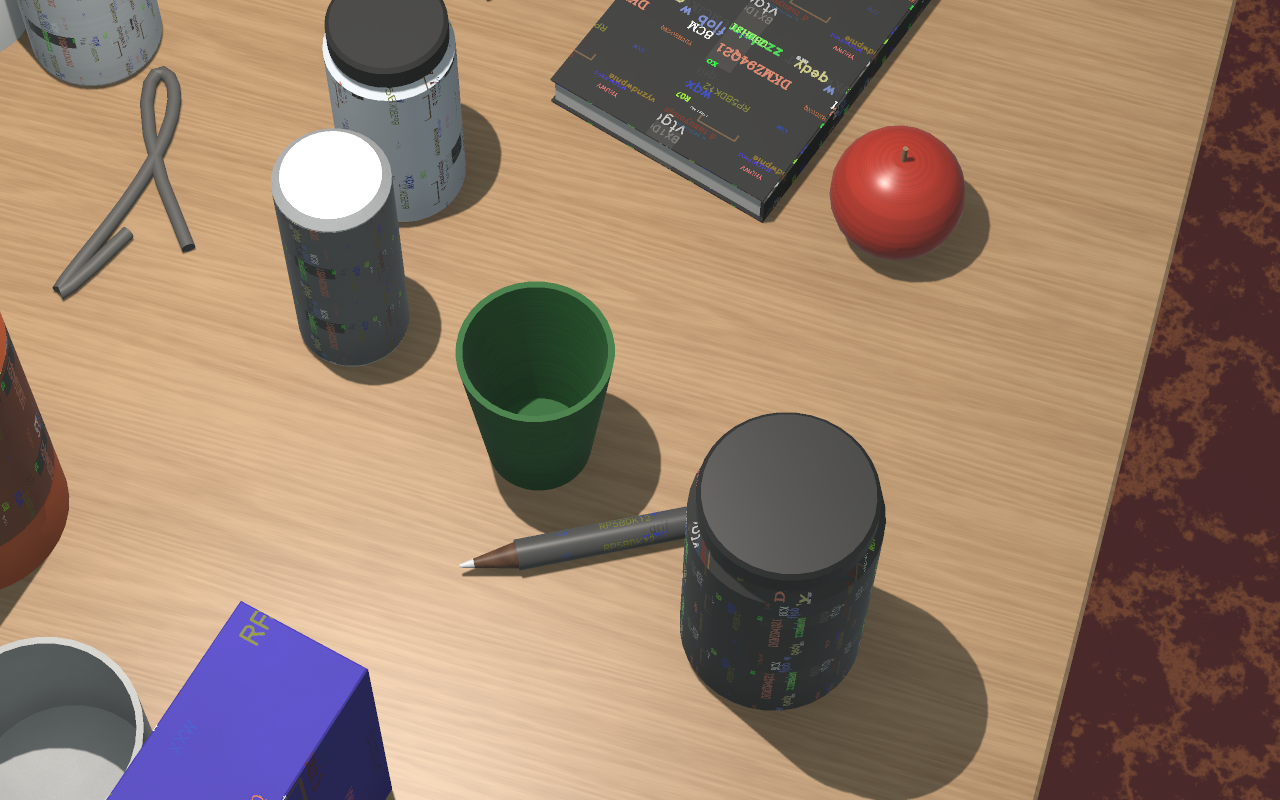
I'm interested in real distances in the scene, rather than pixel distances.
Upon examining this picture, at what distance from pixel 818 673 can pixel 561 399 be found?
19.2 centimetres

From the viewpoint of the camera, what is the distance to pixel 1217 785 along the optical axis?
1983 mm

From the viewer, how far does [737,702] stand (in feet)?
4.12

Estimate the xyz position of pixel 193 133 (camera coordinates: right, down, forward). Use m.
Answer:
(-0.222, -0.132, 1.396)

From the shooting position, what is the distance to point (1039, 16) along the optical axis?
1434mm

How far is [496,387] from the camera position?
4.272 ft

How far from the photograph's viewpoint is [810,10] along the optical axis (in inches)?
55.52

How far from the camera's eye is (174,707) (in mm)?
1105

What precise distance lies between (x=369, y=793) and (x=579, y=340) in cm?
22.5

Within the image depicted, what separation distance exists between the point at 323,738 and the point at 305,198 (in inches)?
9.96

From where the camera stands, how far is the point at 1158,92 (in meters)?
1.41

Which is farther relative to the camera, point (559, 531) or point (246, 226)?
point (246, 226)

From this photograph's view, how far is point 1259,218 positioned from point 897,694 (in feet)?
3.40

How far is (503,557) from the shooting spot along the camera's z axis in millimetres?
1281

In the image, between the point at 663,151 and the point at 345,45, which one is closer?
the point at 345,45

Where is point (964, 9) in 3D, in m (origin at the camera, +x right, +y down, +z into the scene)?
(0.166, -0.199, 1.436)

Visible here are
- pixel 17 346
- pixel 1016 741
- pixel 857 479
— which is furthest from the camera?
pixel 17 346

